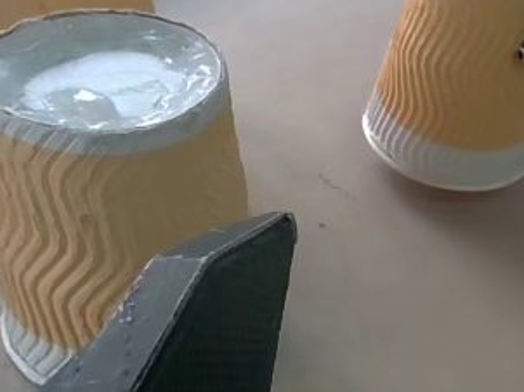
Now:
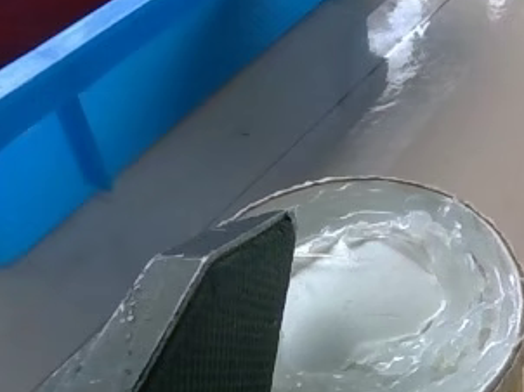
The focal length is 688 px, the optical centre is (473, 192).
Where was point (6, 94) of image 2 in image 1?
out of view
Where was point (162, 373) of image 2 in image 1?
on the gripper
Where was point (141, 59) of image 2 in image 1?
out of view
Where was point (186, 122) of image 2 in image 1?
out of view
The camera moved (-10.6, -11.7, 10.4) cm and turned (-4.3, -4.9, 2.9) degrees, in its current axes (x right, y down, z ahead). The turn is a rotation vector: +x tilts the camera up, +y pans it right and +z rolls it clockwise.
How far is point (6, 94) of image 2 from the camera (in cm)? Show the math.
Same point in image 1: out of view, so can't triangulate
Estimated depth ≈ 16.6 cm
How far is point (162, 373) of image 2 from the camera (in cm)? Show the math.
Same point in image 1: it moves with the camera, so can't triangulate
Estimated depth ≈ 6.3 cm
